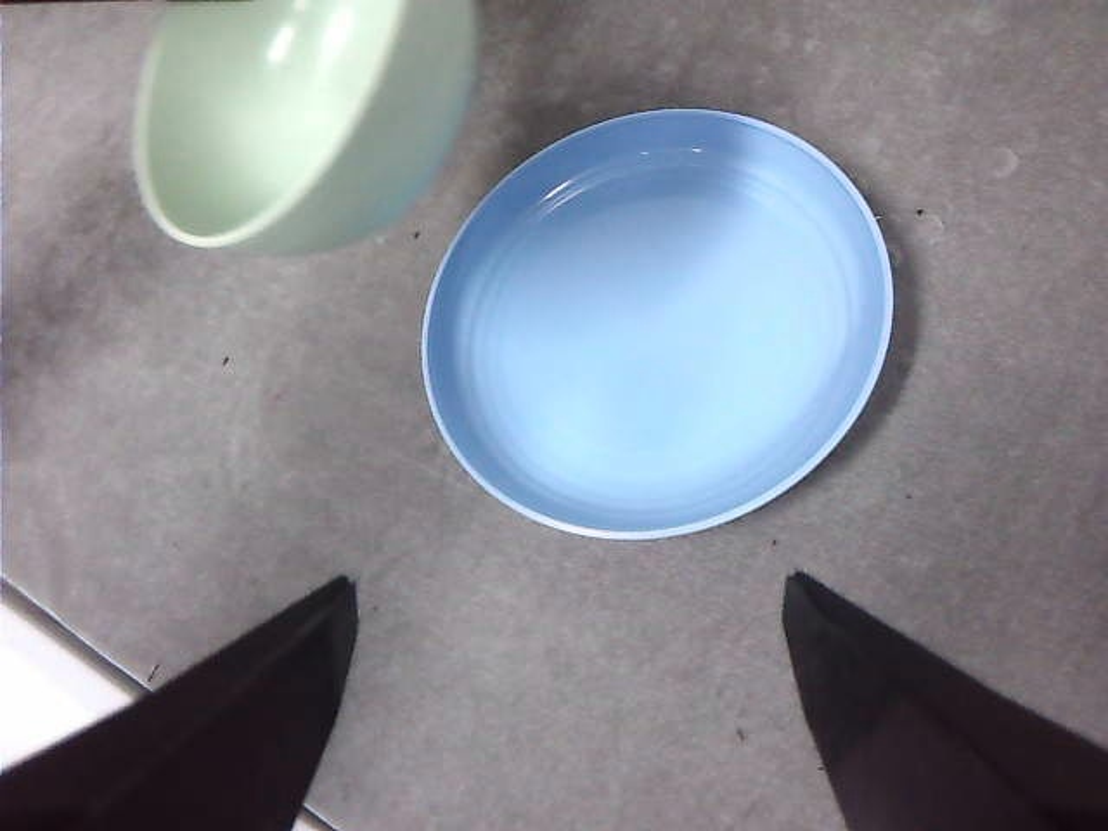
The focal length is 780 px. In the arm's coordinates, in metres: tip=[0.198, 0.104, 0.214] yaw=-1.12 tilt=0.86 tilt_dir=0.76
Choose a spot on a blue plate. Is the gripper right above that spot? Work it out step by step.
Blue plate: at (660, 319)
Going straight down, the gripper lands at: (739, 706)
Gap right in the image ≈ -0.020 m
Gap up in the image ≈ 0.162 m
Image right, in the arm's axes = (cos(yaw), sin(yaw)) = (cos(-1.12), sin(-1.12)) = (0.436, -0.900)
Image up, in the arm's axes = (-sin(yaw), cos(yaw)) = (0.900, 0.436)
Move = gap right × image right + gap up × image up = -0.020 × (0.436, -0.900) + 0.162 × (0.900, 0.436) = (0.137, 0.089) m
Target = tip + move = (0.198, 0.104) + (0.137, 0.089) = (0.335, 0.193) m
Length of the move = √(0.137² + 0.089²) = 0.163 m
Lined up (within 0.02 m)? 0.163 ≥ 0.02, so no
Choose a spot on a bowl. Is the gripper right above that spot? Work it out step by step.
Bowl: at (295, 120)
Going straight down, the gripper lands at: (739, 706)
Gap right in the image ≈ -0.152 m
Gap up in the image ≈ 0.226 m
Image right, in the arm's axes = (cos(yaw), sin(yaw)) = (cos(-1.12), sin(-1.12)) = (0.436, -0.900)
Image up, in the arm's axes = (-sin(yaw), cos(yaw)) = (0.900, 0.436)
Move = gap right × image right + gap up × image up = -0.152 × (0.436, -0.900) + 0.226 × (0.900, 0.436) = (0.137, 0.235) m
Target = tip + move = (0.198, 0.104) + (0.137, 0.235) = (0.335, 0.339) m
Length of the move = √(0.137² + 0.235²) = 0.272 m
Lined up (within 0.02 m)? 0.272 ≥ 0.02, so no
